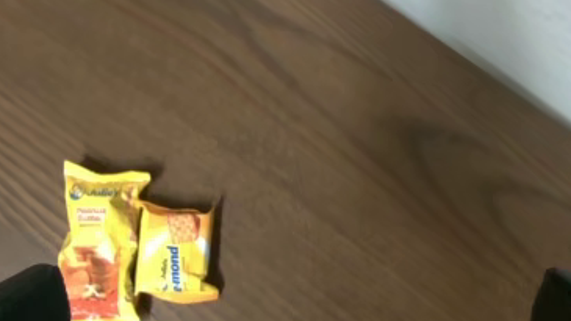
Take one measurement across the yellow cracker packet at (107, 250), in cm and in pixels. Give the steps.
Real span ≈ 5.2 cm
Edge pixels: (62, 247), (135, 252)
Span in pixels = √((135 − 62)² + (252 − 247)²) = 73 px
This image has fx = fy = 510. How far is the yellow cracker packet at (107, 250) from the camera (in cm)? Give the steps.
Distance = focal length × real span ÷ span in pixels = 510 × 5.2 ÷ 73 = 36.3 cm
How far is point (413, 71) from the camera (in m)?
0.484
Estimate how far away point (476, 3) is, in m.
0.474
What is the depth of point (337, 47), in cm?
47.8
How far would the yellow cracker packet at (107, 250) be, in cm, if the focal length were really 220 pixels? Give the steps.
Distance = focal length × real span ÷ span in pixels = 220 × 5.2 ÷ 73 = 15.7 cm
